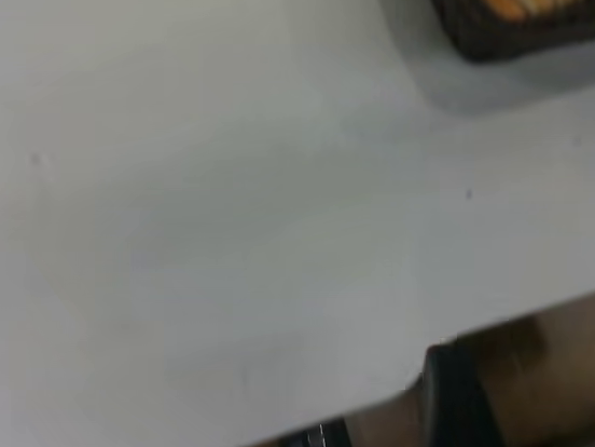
Point (35, 295) is it farther from camera than point (507, 396)?
a. Yes
b. No
b.
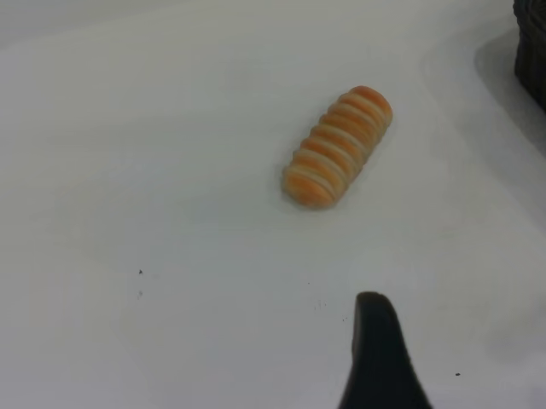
Point (317, 221) is it farther from camera than point (508, 69)?
a. No
b. Yes
a.
